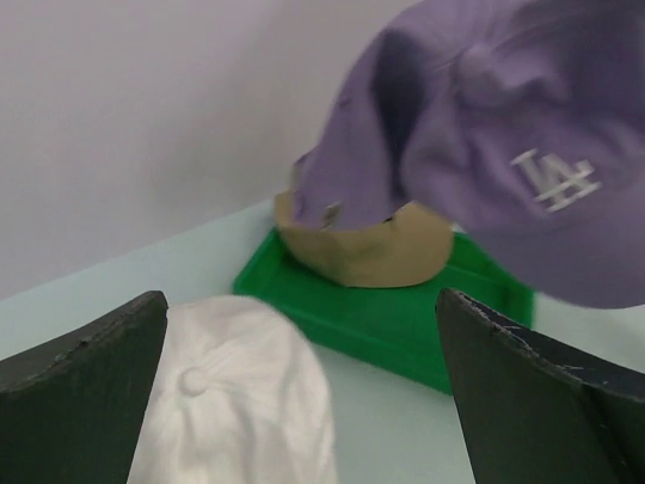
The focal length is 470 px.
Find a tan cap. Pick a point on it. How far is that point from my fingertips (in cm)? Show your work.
Where the fingertips would meet: pixel (299, 301), depth ≈ 14.9 cm
Tan cap: pixel (367, 252), depth ≈ 69.1 cm
Ahead = object depth - fingertip depth = 69.1 - 14.9 = 54.2 cm
Right of the fingertips ≈ 9.4 cm
Down from the fingertips ≈ -0.8 cm
Straight-line distance = √(ahead² + right² + down²) = √(54.2² + 9.4² + (-0.8)²) = 55.0 cm
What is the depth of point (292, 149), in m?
0.774
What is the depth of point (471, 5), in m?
0.216
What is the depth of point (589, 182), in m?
0.263
